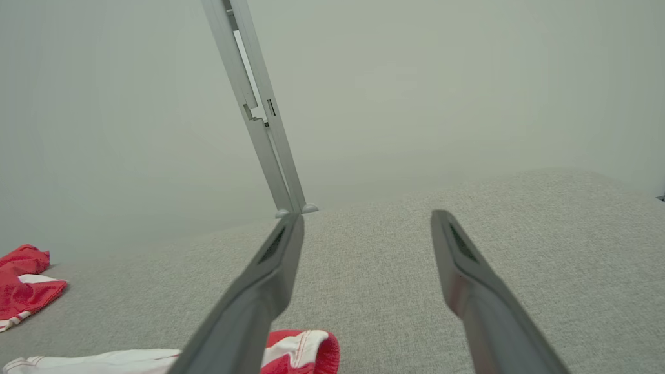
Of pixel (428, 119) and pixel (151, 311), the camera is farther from pixel (428, 119).
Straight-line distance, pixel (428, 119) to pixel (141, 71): 24.2 in.
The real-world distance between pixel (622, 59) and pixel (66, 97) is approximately 47.4 in.
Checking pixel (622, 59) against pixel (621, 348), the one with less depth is pixel (621, 348).
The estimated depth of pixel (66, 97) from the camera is 27.9 in.
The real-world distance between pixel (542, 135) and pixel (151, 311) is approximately 32.0 in.
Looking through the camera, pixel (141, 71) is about 26.9 in away.
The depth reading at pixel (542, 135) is 28.0 in.
